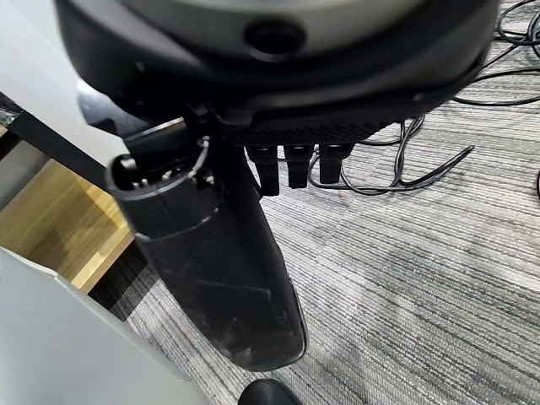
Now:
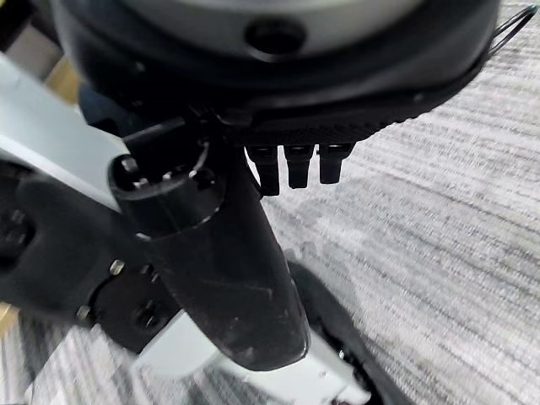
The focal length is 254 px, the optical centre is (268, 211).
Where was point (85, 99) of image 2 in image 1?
on the gripper
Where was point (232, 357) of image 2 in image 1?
on the gripper
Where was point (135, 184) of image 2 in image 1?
on the gripper
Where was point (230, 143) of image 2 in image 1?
on the gripper
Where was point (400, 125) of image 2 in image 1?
[367, 237]
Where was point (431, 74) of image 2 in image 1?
on the gripper
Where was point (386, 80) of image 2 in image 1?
on the gripper
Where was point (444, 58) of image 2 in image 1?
on the gripper
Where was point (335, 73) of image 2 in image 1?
on the gripper
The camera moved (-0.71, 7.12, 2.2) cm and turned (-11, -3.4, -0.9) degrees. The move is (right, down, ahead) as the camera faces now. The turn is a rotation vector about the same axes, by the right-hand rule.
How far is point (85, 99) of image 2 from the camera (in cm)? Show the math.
Match in image 1: it moves with the camera, so can't triangulate
Depth ≈ 5.9 cm
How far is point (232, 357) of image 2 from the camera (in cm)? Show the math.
Match in image 1: it moves with the camera, so can't triangulate
Depth ≈ 9.7 cm
